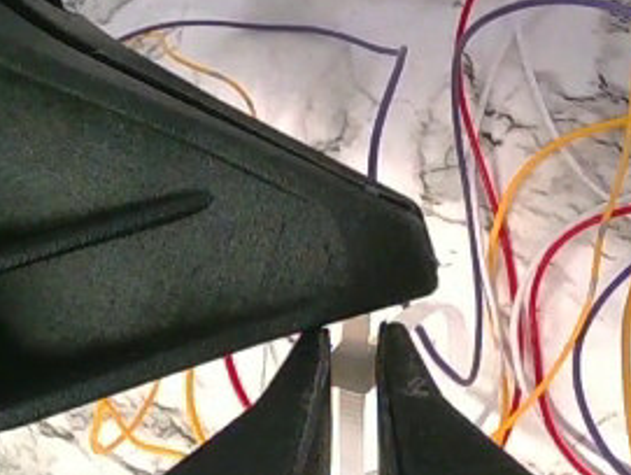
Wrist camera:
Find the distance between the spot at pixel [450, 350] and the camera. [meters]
0.252m
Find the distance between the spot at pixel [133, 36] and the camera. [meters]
0.323m
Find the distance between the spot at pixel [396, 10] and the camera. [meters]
0.269m
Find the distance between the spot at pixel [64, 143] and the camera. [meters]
0.135m
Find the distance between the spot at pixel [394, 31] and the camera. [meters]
0.269m
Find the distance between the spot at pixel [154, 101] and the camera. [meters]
0.132m
